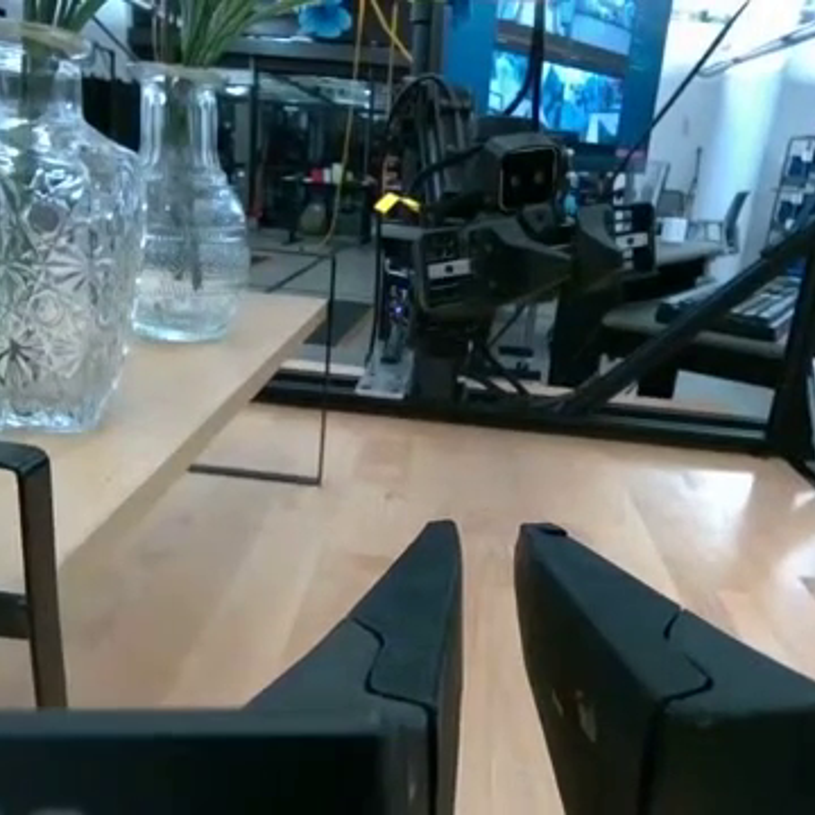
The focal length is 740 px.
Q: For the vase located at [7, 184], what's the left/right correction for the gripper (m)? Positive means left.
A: 0.13
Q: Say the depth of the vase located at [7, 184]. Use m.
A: 0.21
